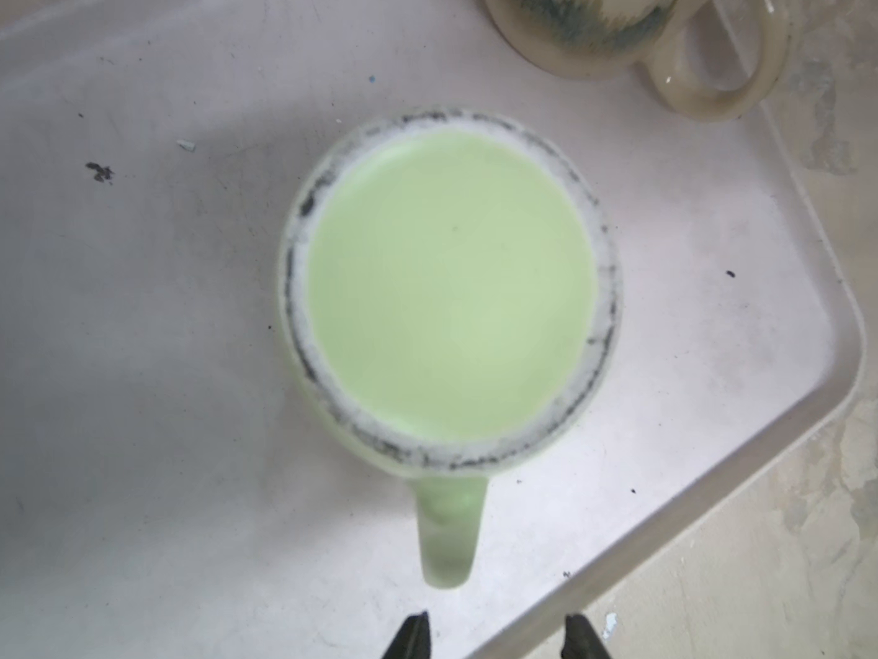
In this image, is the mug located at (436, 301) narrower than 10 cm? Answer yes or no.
Yes.
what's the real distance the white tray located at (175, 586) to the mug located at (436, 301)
159 mm.
